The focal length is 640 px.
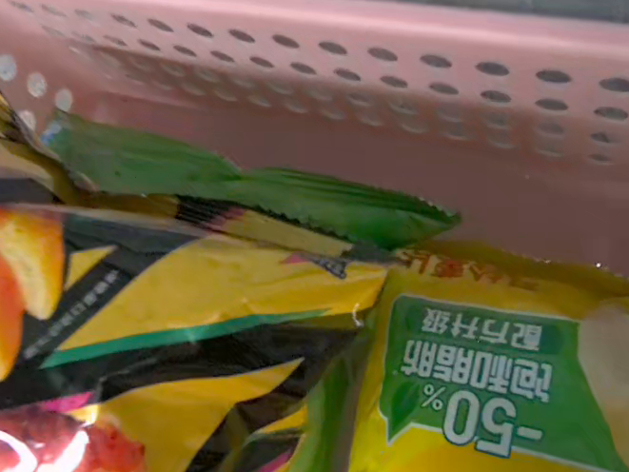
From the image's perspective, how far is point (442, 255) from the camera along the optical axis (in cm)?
18.0

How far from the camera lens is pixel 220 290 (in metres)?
0.11

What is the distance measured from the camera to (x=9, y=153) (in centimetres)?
15.7

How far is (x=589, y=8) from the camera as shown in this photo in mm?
224

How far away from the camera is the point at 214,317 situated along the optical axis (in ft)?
0.37

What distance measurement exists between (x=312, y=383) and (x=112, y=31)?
0.15 m

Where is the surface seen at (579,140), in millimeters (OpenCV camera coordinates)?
(76, -25, 190)

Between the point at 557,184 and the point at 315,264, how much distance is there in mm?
131

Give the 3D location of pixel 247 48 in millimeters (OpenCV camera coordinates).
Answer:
(-21, -53, 201)

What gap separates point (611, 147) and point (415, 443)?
0.10 metres

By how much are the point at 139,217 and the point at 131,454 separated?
44mm

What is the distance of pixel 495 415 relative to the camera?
148 millimetres

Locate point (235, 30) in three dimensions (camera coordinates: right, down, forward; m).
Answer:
(-0.023, -0.056, 0.192)

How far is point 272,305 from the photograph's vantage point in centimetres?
11.3

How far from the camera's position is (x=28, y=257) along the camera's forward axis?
0.12m

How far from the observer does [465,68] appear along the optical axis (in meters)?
0.17
